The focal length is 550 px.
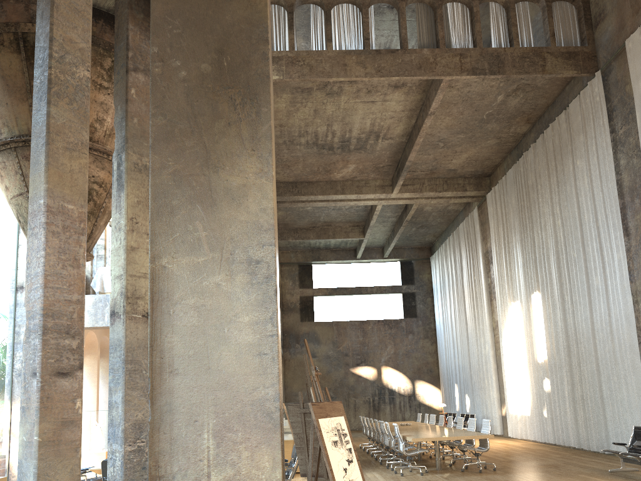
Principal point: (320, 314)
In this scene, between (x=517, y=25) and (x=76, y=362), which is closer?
(x=76, y=362)

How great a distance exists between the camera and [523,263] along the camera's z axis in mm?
16938

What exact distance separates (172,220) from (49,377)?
1695 millimetres

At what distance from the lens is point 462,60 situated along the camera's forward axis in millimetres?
12719

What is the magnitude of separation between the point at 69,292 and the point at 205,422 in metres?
1.47

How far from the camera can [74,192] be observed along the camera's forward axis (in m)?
4.17

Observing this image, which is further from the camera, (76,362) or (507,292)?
(507,292)

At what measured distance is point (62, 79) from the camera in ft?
13.9

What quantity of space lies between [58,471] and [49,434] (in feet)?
0.89

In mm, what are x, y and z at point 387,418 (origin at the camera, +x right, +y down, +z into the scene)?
(3389, 5271, 27962)

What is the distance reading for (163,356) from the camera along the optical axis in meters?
4.62

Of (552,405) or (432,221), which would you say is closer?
(552,405)

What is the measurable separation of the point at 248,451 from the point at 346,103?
12.3 metres

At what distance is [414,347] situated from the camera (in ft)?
93.7

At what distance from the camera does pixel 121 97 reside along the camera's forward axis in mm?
6195

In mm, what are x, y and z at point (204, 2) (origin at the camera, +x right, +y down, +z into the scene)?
(-1085, -2921, 5141)

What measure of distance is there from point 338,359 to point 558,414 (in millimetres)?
14376

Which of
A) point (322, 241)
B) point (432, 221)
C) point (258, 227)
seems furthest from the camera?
point (322, 241)

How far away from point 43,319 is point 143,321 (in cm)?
201

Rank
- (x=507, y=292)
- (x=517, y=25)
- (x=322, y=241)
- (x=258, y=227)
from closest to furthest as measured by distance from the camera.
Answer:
(x=258, y=227)
(x=517, y=25)
(x=507, y=292)
(x=322, y=241)

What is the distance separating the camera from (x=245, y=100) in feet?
16.4

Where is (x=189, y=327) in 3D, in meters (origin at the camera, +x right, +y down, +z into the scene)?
(-1.11, 0.10, 4.66)

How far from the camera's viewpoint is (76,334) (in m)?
4.03
